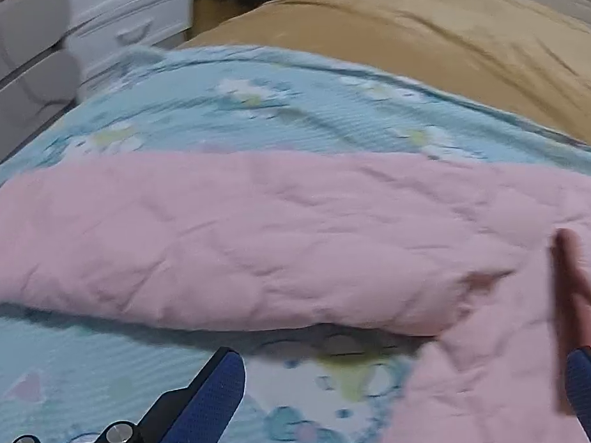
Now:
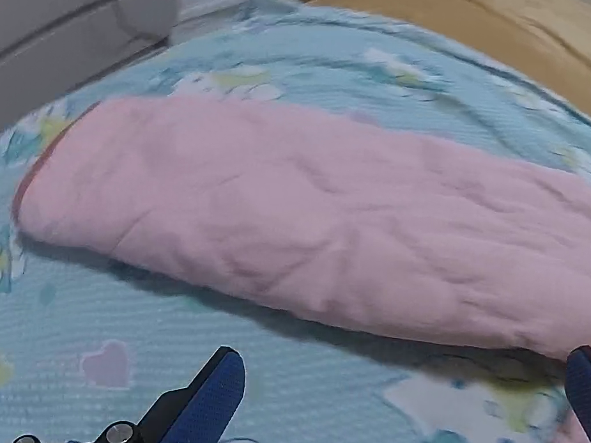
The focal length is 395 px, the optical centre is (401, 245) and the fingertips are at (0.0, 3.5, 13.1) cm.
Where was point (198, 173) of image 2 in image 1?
[71, 226]
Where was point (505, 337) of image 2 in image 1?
[305, 315]
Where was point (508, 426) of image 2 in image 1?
[343, 397]
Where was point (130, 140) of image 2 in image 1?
[25, 210]
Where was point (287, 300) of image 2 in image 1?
[139, 314]
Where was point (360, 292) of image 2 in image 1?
[185, 297]
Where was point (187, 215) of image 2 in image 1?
[63, 261]
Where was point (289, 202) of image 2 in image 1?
[134, 236]
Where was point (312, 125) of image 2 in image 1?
[159, 166]
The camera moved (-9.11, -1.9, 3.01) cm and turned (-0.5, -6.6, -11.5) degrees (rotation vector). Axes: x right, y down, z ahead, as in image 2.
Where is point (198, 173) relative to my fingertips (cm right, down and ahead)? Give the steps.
In image 1: (71, 226)
Lens distortion: too large to triangulate
Estimated depth ≈ 22.4 cm
Right of the camera ≈ -12.9 cm
Down from the camera ≈ -4.6 cm
From the fingertips = (right, down, depth) - fingertips = (-12.9, -4.6, 22.4) - (0.0, 3.5, 13.1) = (-12.9, -8.1, 9.3) cm
Between the fingers? no
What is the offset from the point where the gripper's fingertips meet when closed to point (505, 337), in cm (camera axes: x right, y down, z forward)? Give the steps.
In image 1: (305, 315)
Lens distortion: small
Without the rotation = (305, 315) rotated by (0.5, 6.6, 11.5) degrees = (341, 294)
Disparity in x = 341 - 505 = -164 px
Pixels from centre = 341 - 401 = -60 px
Depth = (focal length * move right - pixels from centre * move ahead) / disparity = (395 * (-9.11) - (-60) * 3.01) / (-164) = (-3598.45 - (-180.6)) / (-164) = -3417.85 / (-164) = 20.8 cm
Right of the camera ≈ 5.8 cm
Down from the camera ≈ 5.1 cm
From the fingertips = (right, down, depth) - fingertips = (5.8, 5.1, 20.8) - (0.0, 3.5, 13.1) = (5.8, 1.6, 7.7) cm
Between the fingers? no
